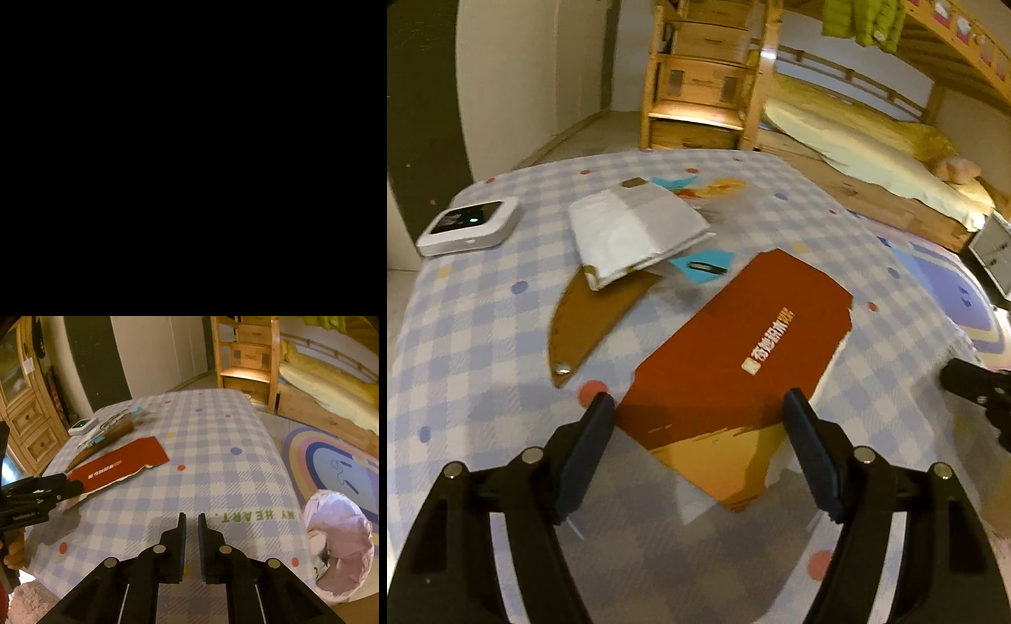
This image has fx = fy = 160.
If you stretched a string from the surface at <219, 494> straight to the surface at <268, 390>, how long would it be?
52.1 inches
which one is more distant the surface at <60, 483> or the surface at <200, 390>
the surface at <200, 390>
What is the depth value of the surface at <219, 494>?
6.0 inches
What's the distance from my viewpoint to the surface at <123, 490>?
6.8 inches
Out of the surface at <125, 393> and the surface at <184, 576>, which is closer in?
the surface at <184, 576>
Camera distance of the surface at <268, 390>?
42.6 inches
